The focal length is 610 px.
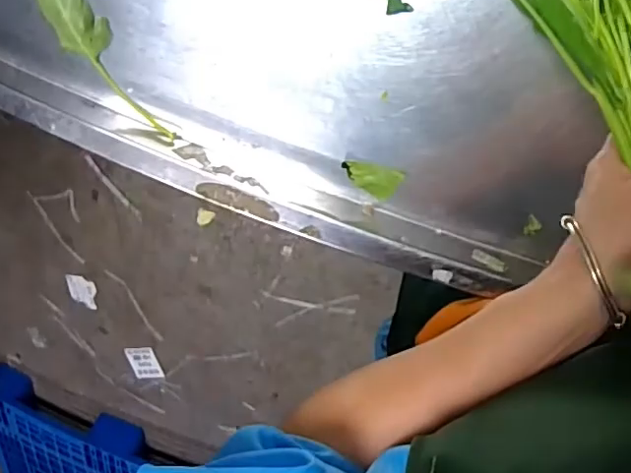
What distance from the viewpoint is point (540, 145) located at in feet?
1.321

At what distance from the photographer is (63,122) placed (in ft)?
1.431

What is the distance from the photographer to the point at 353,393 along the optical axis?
12.06 inches

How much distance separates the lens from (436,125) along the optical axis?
0.407 m

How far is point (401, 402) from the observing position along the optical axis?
0.293 metres

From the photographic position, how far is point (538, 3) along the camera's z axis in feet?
1.033

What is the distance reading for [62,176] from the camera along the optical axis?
4.789 feet

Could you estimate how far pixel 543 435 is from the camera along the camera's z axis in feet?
0.713

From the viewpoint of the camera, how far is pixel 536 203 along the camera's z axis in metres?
0.422
